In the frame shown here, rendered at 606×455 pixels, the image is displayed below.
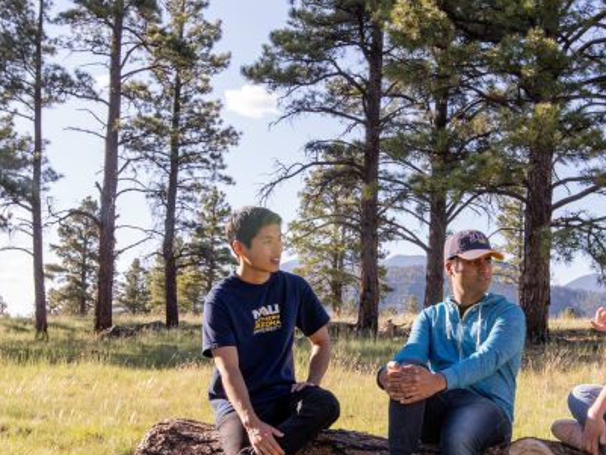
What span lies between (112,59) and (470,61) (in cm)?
1123

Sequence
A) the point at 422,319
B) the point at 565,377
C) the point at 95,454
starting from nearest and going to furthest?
1. the point at 422,319
2. the point at 95,454
3. the point at 565,377

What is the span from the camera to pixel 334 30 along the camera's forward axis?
19.6m

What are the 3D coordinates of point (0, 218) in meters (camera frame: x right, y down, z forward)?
(-9.90, -0.22, 24.52)

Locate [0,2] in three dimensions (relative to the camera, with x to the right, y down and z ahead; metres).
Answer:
(-9.04, -6.79, 22.90)

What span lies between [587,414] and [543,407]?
420cm

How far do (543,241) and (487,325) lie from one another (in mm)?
10969

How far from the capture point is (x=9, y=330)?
24.4m

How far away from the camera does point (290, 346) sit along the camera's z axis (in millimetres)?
4078

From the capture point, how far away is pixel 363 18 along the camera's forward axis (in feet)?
63.1

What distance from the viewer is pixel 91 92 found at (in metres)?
21.8

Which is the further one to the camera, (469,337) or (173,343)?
(173,343)

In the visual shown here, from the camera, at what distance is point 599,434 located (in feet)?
10.8

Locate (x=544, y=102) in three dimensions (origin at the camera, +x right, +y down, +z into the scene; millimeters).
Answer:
(4835, -2503, 13299)

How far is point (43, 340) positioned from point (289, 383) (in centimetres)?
1657

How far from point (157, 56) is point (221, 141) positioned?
5686mm

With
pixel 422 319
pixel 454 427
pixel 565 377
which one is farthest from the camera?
pixel 565 377

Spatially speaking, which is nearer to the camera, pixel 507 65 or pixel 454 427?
pixel 454 427

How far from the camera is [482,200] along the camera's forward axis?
18.4 metres

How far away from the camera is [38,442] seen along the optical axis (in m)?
6.38

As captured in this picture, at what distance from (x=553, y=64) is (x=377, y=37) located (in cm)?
672

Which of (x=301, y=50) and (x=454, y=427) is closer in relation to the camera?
(x=454, y=427)

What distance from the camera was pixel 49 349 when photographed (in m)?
15.4
